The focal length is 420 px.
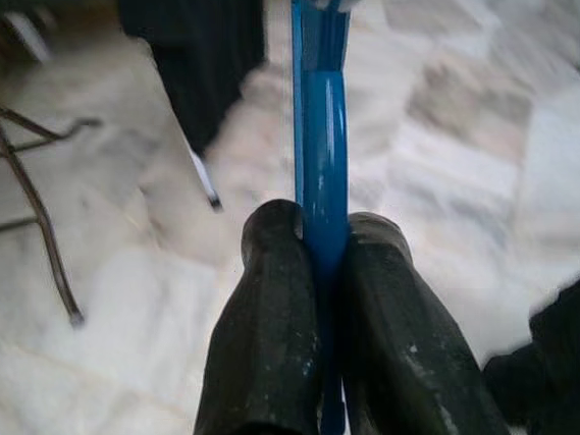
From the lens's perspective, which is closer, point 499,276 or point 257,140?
point 499,276

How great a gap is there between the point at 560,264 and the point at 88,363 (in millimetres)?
979

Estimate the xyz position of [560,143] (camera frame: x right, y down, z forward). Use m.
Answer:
(0.662, -0.183, 1.005)

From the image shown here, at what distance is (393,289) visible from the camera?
0.06 m

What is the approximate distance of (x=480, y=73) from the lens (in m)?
1.17

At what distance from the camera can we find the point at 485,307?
818 millimetres

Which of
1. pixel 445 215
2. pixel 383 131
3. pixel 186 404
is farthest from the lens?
pixel 383 131

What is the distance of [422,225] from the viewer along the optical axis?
0.92 meters

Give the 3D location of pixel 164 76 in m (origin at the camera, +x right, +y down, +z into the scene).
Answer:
(-0.225, -0.253, 0.735)

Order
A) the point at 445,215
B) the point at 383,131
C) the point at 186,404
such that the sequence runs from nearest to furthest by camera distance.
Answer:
the point at 186,404, the point at 445,215, the point at 383,131

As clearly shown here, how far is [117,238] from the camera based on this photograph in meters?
0.96

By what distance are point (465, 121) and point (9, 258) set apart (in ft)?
3.86

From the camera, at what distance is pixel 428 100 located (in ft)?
3.69

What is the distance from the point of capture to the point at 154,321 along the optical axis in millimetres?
858

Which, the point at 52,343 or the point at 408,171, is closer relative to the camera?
the point at 52,343

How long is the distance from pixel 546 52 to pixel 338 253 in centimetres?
142.4

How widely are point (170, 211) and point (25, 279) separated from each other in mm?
356

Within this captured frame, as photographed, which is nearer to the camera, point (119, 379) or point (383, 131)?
point (119, 379)

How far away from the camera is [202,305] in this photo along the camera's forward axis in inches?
34.13

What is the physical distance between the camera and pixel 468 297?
0.83 m

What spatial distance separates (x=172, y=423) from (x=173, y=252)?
1.140 feet

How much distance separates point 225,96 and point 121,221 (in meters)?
0.39

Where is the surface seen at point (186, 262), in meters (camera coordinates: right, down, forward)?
(-0.230, 0.099, 0.918)
